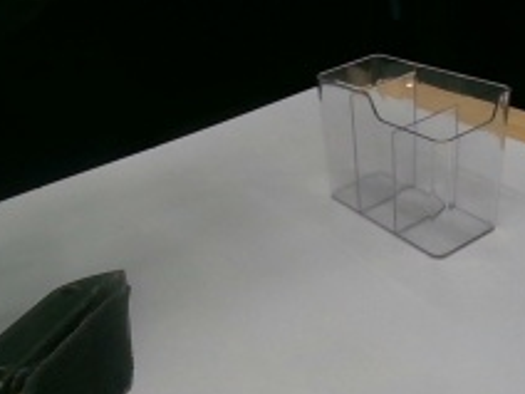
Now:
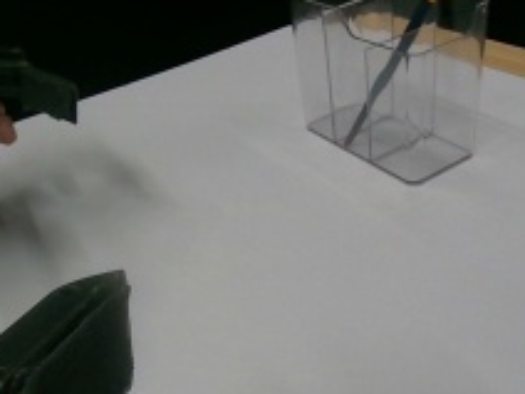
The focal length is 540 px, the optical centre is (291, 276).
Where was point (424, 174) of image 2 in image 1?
[449, 248]
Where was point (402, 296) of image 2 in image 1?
[432, 374]
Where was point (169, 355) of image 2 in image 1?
out of view
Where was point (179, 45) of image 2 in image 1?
[198, 98]
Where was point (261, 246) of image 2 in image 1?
[292, 319]
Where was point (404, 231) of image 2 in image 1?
[431, 306]
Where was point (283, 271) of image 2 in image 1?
[314, 345]
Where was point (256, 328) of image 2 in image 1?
out of view
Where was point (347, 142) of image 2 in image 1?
[372, 212]
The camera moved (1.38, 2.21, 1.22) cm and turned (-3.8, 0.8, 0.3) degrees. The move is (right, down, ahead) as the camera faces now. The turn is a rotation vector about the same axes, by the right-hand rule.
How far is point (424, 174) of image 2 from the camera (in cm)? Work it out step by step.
Match in image 1: (449, 248)
Lens distortion: small
With the camera's turn undone = (449, 248) rotated by (3.8, -0.8, -0.3) degrees = (441, 211)
Disparity in y = 211 - 174 = 37 px
Pixels from centre = 211 - 276 = -65 px
Depth = (focal length * move down - pixels from centre * move ahead) / disparity = (540 * 2.21 - (-65) * 1.22) / 37 = (1193.4 - (-79.3)) / 37 = 1272.7 / 37 = 34.4 cm
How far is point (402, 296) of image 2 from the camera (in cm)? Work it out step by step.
Match in image 1: (432, 374)
Lens distortion: small
With the camera's turn undone = (432, 374) rotated by (3.8, -0.8, -0.3) degrees = (423, 336)
Disparity in y = 336 - 296 = 40 px
Pixels from centre = 336 - 276 = 60 px
Depth = (focal length * move down - pixels from centre * move ahead) / disparity = (540 * 2.21 - 60 * 1.22) / 40 = (1193.4 - 73.2) / 40 = 1120.2 / 40 = 28.0 cm
